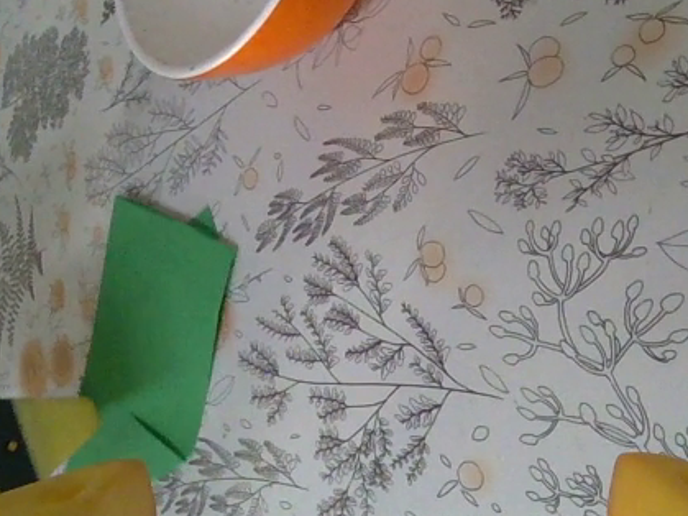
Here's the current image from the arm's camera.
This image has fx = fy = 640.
Would a 300 mm advance of the TCP along its approach vector fall short of the paper at x=158, y=319? Format: JSON -> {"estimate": false}
Work out how far left or right the paper at x=158, y=319 is from the claw. (Unit: mm) Format: JSON Count right as positive. -> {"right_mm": -104}
